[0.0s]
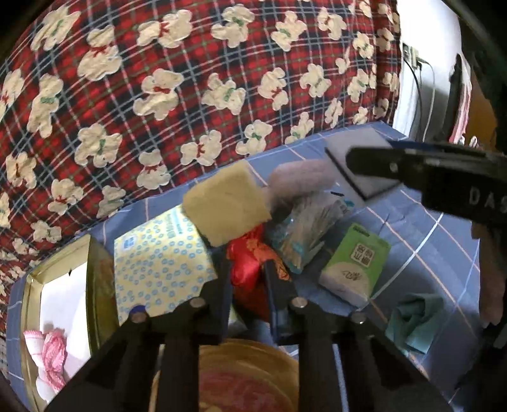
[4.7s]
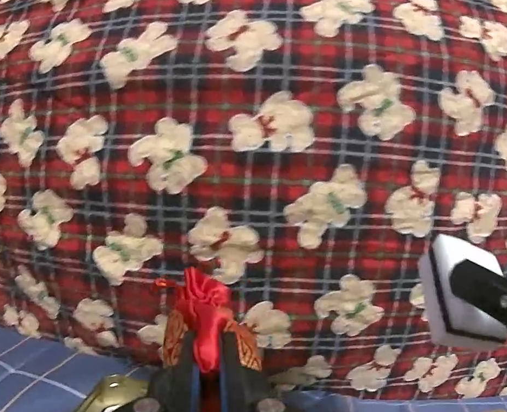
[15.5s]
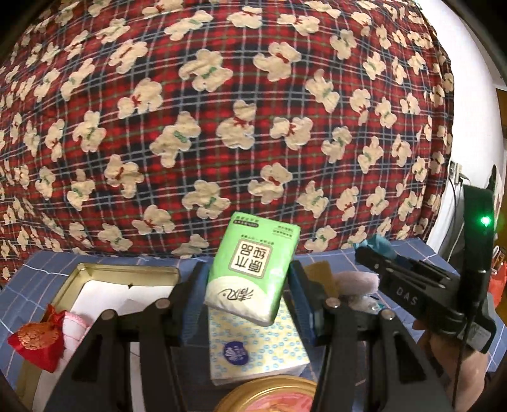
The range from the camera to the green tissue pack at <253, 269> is 11.1 centimetres.
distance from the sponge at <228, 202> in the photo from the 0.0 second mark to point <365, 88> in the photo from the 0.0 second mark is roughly 47.6 centimetres
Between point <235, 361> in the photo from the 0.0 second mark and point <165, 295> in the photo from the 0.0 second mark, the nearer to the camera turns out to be point <235, 361> in the photo from the 0.0 second mark.
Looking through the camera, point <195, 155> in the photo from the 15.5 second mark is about 27.4 centimetres away.
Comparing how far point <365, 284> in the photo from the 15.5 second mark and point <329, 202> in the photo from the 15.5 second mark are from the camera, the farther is point <329, 202> in the photo from the 15.5 second mark.
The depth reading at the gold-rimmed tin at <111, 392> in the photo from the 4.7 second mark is 26.2 centimetres.
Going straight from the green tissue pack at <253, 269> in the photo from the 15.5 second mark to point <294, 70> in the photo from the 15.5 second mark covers 30.1 centimetres.
